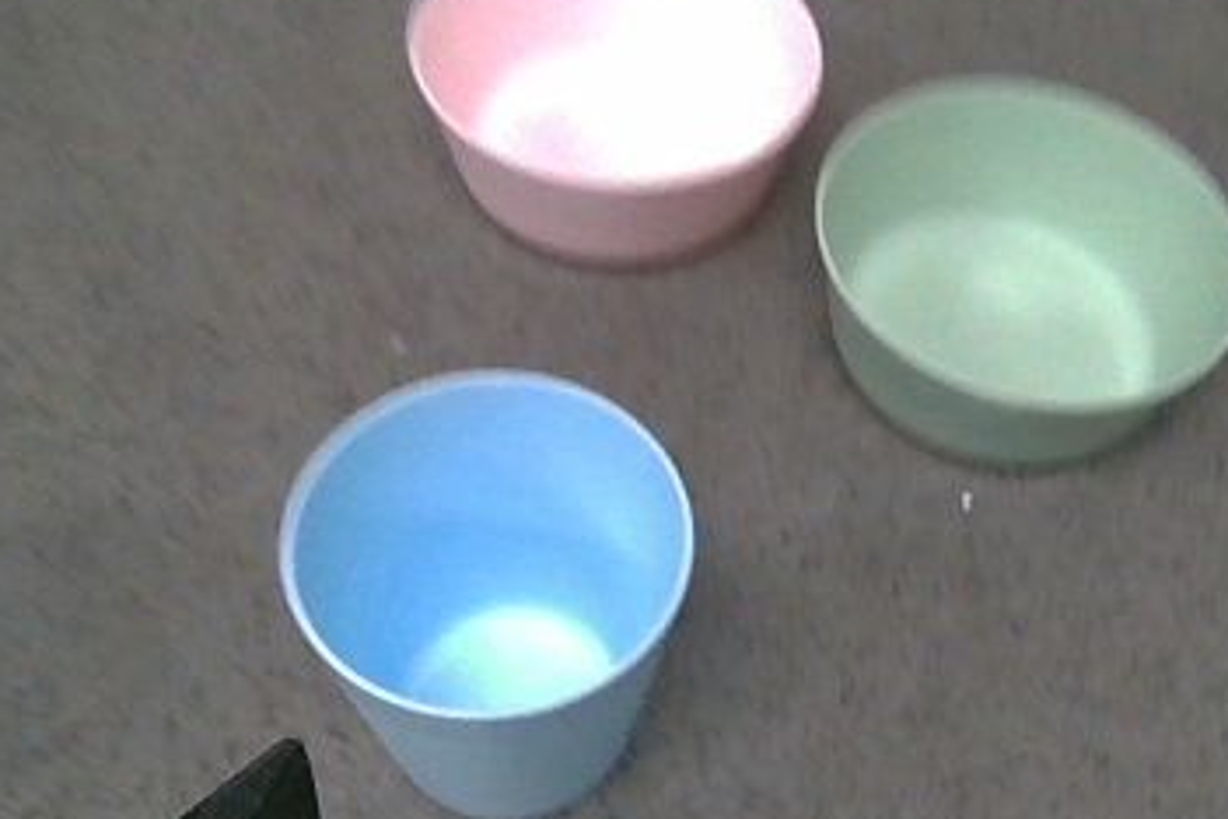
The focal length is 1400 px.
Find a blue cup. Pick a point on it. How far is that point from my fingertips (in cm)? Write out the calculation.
Where the fingertips would meet: pixel (860, 781), depth ≈ 10.0 cm
Blue cup: pixel (488, 537), depth ≈ 31.9 cm
Ahead = object depth − fingertip depth = 31.9 − 10.0 = 21.9 cm
Right of the fingertips ≈ -6.8 cm
Down from the fingertips ≈ -0.7 cm
Distance = √(ahead² + right² + down²) = √(21.9² + (-6.8)² + (-0.7)²) = 22.9 cm
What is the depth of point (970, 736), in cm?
34.1
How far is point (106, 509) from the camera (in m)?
0.354
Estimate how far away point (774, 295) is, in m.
0.417
